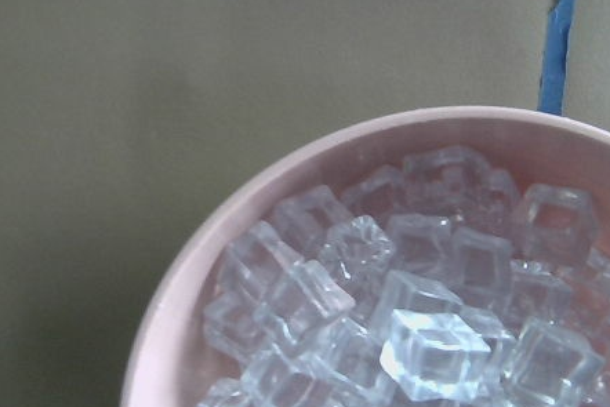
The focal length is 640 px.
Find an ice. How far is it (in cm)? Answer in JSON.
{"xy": [554, 218], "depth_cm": 23.0}
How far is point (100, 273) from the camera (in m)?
0.288
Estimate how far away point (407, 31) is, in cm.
27.5
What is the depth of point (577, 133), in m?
0.177
